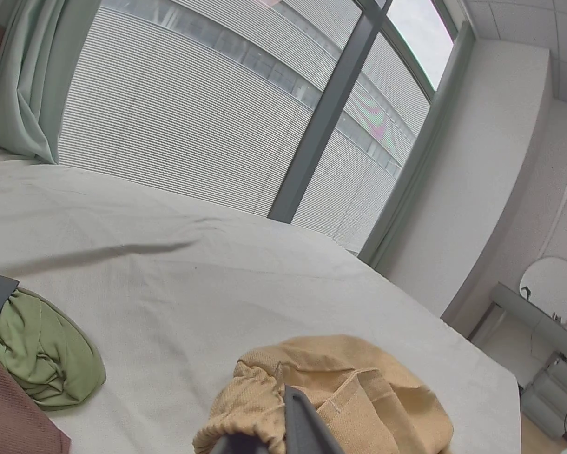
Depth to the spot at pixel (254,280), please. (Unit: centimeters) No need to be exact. 55 centimeters
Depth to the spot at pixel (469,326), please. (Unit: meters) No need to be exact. 1.93 meters
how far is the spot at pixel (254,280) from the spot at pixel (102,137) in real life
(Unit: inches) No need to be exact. 38 inches
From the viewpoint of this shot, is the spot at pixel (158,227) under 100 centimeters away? yes
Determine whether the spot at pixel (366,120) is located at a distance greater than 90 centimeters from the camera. yes
